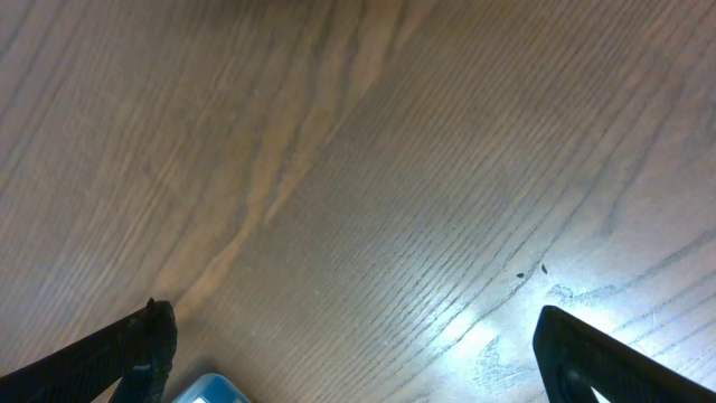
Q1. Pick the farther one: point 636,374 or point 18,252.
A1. point 18,252

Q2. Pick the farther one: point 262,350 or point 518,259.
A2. point 262,350

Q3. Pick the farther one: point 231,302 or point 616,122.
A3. point 231,302

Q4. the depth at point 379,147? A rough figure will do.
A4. 24 cm

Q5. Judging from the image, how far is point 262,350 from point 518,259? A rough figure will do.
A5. 21 cm

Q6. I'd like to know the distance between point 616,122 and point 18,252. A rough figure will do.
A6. 48 cm

